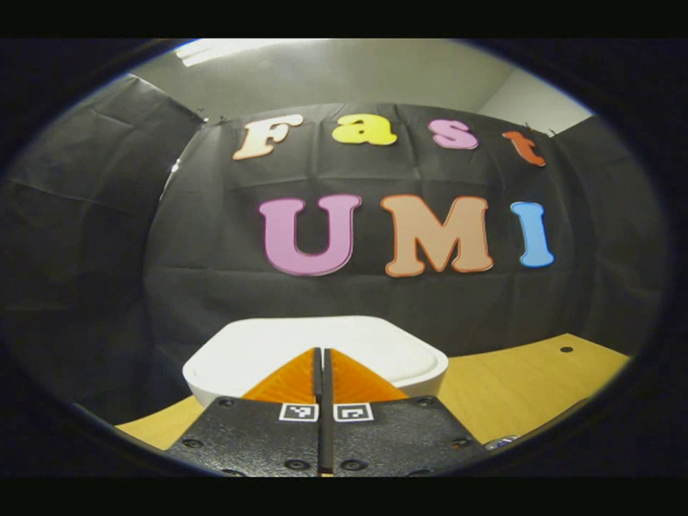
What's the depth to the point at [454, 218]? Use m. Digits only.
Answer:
0.598
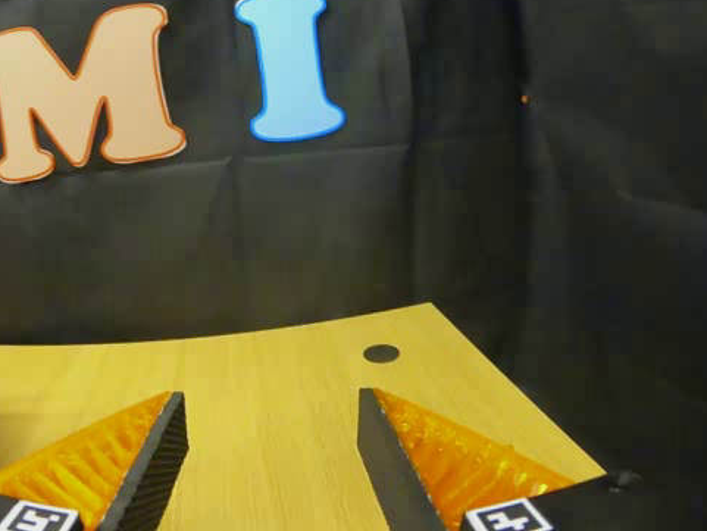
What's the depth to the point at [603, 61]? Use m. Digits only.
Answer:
0.742
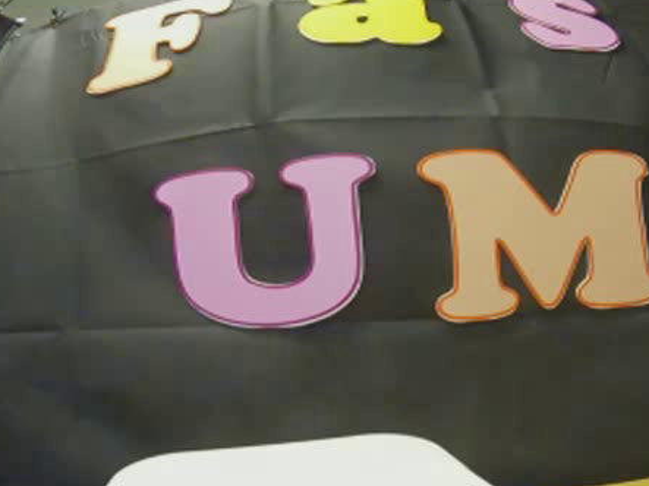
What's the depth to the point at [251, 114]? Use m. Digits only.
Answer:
0.660
